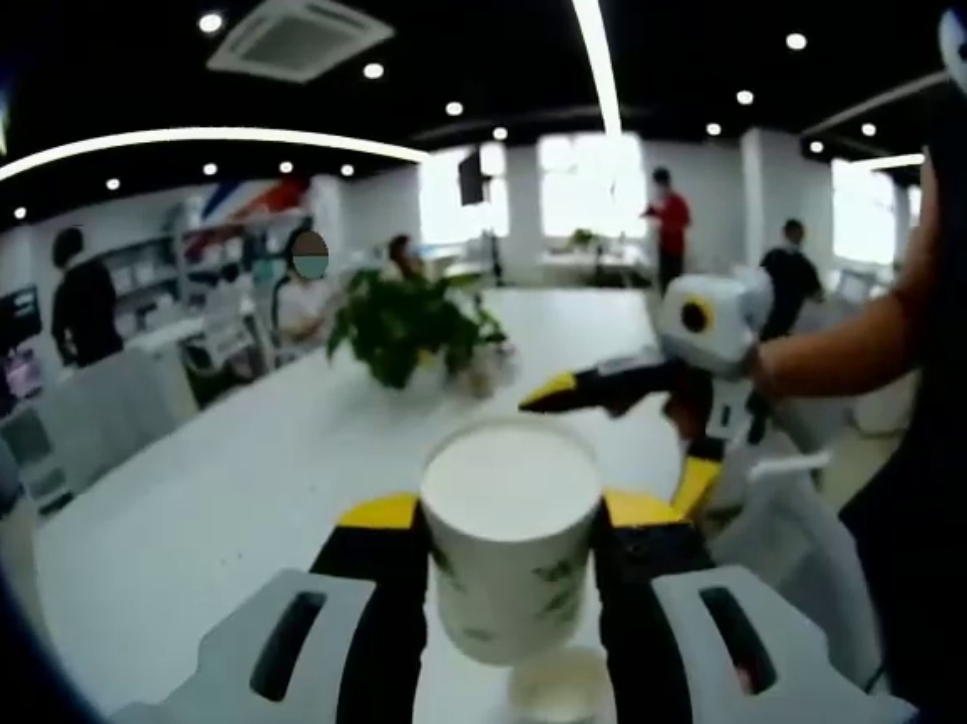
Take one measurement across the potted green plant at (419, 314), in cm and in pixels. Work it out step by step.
True span ~ 21.7 cm
Edge pixels: (411, 376), (425, 278)
Span in pixels = sqrt((425 - 411)**2 + (376 - 278)**2) = 99 px
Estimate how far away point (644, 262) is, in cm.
353.7
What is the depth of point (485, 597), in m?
0.088
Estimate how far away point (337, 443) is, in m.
0.660
